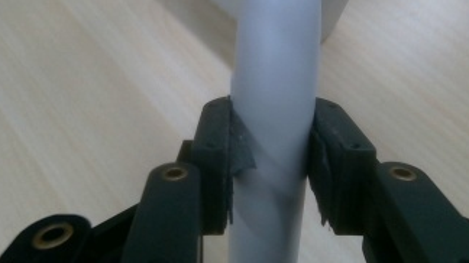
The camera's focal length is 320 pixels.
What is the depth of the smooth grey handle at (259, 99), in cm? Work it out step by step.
Real span ≈ 2.4 cm
Opposite edges: (230, 97), (314, 104)
Apparent span = √((314 - 230)² + (104 - 97)²) = 84 px
Depth = focal length × real span / apparent span = 320 × 2.4 / 84 = 9.1 cm
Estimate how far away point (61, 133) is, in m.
0.21
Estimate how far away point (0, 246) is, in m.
0.18
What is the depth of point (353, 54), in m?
0.26
